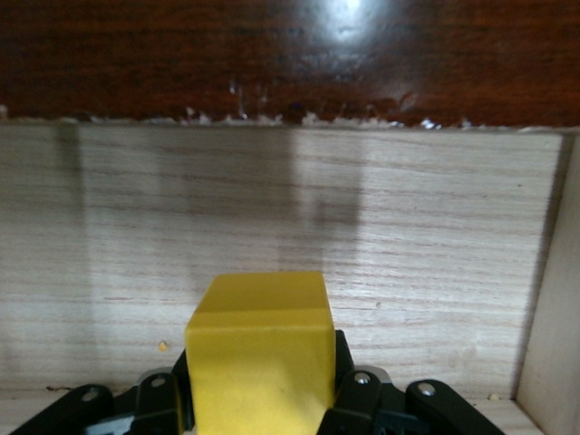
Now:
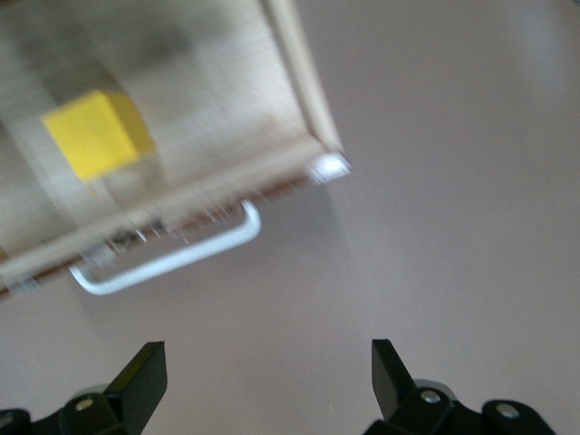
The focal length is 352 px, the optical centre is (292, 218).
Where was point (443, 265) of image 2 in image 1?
out of view
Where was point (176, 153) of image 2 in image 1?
hidden
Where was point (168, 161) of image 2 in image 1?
hidden
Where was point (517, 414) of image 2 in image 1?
on the gripper
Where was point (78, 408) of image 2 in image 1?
on the gripper
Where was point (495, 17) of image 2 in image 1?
out of view
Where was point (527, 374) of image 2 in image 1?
out of view
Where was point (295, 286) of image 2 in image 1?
out of view
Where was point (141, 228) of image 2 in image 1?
out of view
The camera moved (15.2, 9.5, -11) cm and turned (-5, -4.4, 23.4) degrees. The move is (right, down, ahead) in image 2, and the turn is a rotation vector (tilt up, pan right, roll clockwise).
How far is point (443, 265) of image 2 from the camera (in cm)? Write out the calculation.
Same point in image 1: out of view, so can't triangulate
Estimated depth ≈ 45.9 cm
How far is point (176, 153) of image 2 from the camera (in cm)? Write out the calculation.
Same point in image 1: hidden, so can't triangulate
Estimated depth ≈ 30.2 cm
